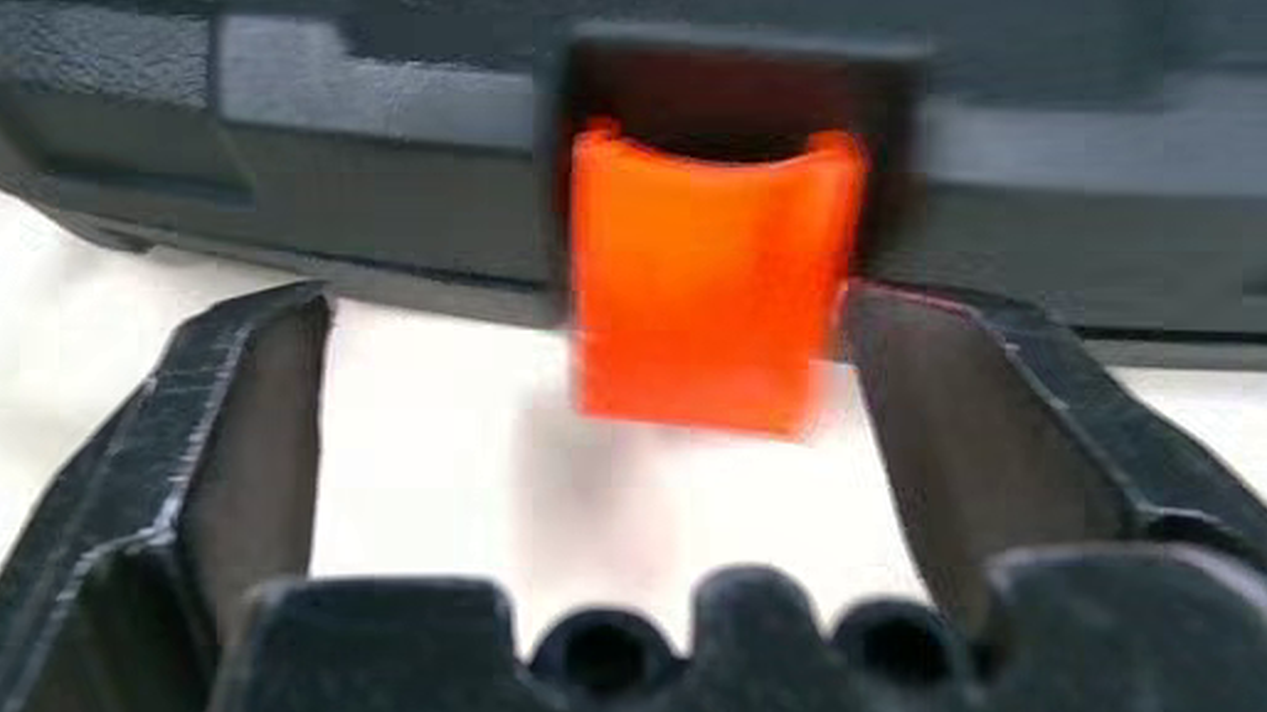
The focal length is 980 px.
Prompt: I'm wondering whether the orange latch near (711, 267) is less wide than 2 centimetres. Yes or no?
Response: No.

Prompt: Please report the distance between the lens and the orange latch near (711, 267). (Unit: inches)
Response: 4.3 inches.

